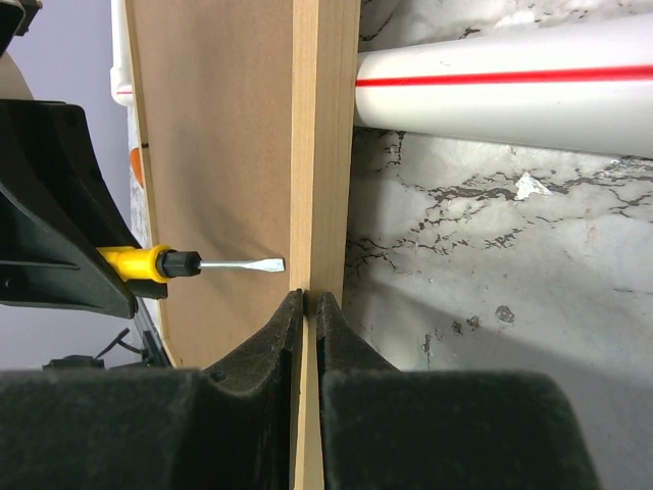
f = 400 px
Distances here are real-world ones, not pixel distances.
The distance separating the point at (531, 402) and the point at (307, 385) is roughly 0.136 meters.
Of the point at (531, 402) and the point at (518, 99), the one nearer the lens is the point at (531, 402).
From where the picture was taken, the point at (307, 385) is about 0.160 meters away.
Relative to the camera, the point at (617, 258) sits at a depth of 0.093 meters.
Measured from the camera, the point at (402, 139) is 0.148 meters away.
